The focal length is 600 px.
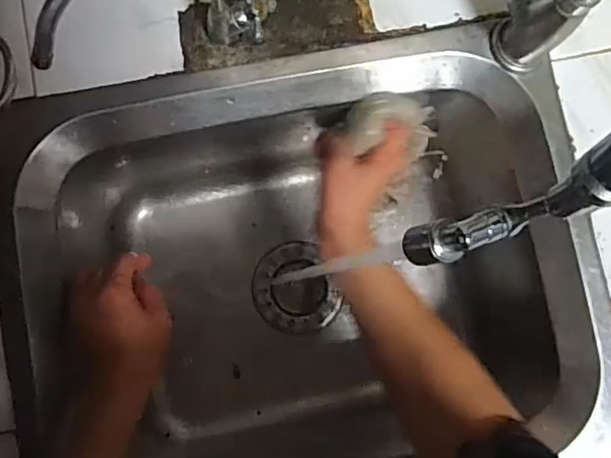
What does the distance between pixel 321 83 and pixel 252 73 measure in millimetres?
61

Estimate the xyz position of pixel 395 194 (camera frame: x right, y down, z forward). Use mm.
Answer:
(105, -42, 696)

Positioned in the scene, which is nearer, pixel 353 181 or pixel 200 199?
pixel 353 181

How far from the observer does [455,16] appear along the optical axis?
535 millimetres

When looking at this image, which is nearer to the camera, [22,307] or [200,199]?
[22,307]

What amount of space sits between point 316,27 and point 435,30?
0.11 meters

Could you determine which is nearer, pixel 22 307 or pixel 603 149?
pixel 603 149

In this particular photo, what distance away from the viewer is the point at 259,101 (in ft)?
1.74

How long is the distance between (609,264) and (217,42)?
1.272 feet

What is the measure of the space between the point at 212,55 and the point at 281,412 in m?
0.39

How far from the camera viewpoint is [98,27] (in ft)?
1.75

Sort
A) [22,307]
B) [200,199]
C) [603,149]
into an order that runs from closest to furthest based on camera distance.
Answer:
[603,149] → [22,307] → [200,199]

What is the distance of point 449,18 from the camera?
0.54 meters

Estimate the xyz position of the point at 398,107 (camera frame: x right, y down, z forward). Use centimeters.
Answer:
(8.5, -11.1, 54.1)

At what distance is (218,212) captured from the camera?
71.4 centimetres

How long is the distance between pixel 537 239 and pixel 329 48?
25.1 centimetres

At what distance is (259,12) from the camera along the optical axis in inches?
18.79

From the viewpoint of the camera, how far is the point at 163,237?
2.279 feet

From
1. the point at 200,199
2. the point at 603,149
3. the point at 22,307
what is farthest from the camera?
the point at 200,199

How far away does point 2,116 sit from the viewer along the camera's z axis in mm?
496

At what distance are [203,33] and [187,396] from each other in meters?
0.40

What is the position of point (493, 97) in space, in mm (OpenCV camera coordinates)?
(168, -118, 531)

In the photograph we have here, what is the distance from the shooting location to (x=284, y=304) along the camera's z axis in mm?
712
